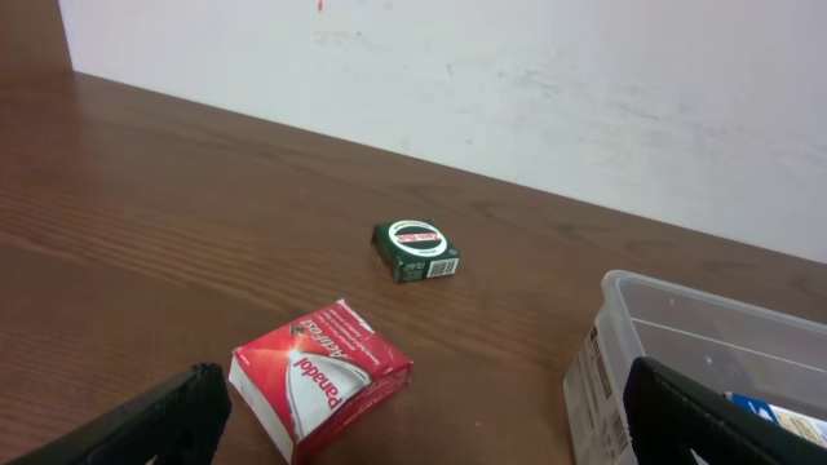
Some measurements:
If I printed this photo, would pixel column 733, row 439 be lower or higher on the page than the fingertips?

In the photo, pixel column 733, row 439 appears lower than the fingertips.

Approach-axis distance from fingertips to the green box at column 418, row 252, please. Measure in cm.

Around 25.9 centimetres forward.

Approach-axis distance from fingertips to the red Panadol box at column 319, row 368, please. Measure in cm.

Around 11.1 centimetres forward.

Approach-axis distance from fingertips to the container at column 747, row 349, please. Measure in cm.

Around 15.8 centimetres forward.

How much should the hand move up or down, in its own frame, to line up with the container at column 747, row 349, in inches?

In gripper coordinates, the vertical correction needed to align with the container at column 747, row 349 is 5.1 inches down.

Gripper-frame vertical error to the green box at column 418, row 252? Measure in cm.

In the end effector's frame, the vertical correction needed to align with the green box at column 418, row 252 is 10.8 centimetres down.

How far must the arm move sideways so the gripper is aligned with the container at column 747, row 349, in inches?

That's 9.2 inches to the right.

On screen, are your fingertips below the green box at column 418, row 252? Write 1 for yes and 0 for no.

1.

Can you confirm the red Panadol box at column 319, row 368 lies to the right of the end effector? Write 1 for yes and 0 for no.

0

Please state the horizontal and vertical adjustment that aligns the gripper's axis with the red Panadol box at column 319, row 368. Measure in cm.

Move 5.5 centimetres to the left and 10.4 centimetres down.

